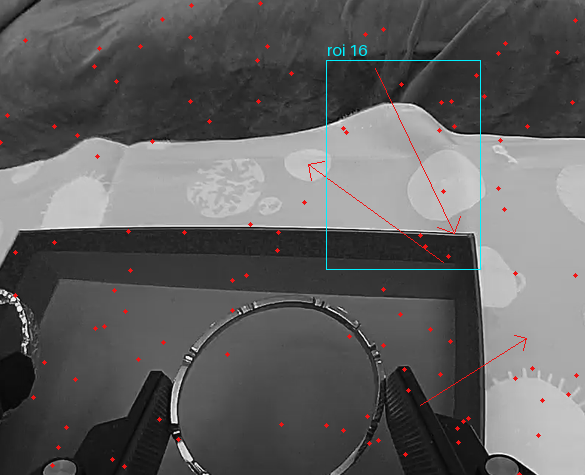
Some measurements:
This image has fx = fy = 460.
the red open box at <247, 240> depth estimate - 20 centimetres.
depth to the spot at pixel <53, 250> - 24 centimetres.
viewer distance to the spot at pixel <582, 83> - 60 centimetres.
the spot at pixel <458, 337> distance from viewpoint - 19 centimetres.
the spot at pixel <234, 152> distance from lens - 31 centimetres.
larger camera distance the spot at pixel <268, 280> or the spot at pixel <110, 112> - The spot at pixel <110, 112>.
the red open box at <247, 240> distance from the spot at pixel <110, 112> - 66 centimetres.
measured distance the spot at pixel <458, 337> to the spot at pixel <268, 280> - 10 centimetres.
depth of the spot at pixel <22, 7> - 86 centimetres.
